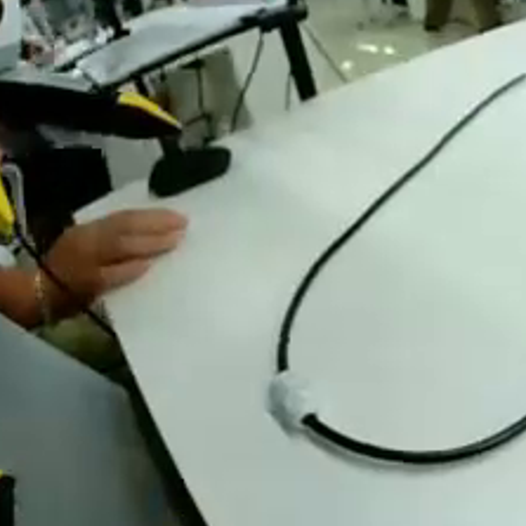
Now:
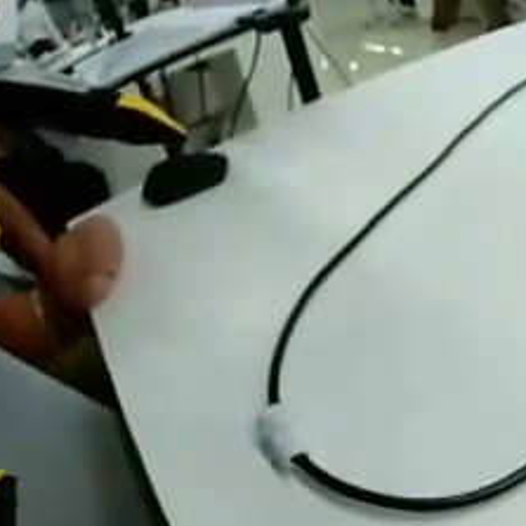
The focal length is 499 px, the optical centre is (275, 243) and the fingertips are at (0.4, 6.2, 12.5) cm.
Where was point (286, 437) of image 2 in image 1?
[296, 401]
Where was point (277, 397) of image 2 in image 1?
[285, 365]
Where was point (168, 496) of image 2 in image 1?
[183, 462]
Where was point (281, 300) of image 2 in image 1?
[287, 281]
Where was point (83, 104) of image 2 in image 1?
[87, 102]
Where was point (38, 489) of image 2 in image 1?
[44, 471]
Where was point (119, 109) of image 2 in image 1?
[120, 106]
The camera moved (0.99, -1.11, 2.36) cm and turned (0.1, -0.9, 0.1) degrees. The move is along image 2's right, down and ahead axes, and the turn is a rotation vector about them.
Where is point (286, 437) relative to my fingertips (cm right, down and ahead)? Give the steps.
Match in image 1: (296, 401)
Lens distortion: too large to triangulate
Depth ~ 24.3 cm
Right of the camera ~ 0.6 cm
Down from the camera ~ 10.0 cm
From the fingertips = (right, down, depth) - fingertips = (0.6, 10.0, 24.3) - (0.4, 6.2, 12.5) = (0.2, 3.8, 11.8) cm
If I closed now, would that point be between the fingertips? no
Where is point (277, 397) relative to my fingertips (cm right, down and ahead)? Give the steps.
Match in image 1: (285, 365)
Lens distortion: too large to triangulate
Depth ~ 27.1 cm
Right of the camera ~ 0.1 cm
Down from the camera ~ 8.6 cm
From the fingertips = (right, down, depth) - fingertips = (0.1, 8.6, 27.1) - (0.4, 6.2, 12.5) = (-0.3, 2.4, 14.6) cm
If I closed now, would that point be between the fingertips? no
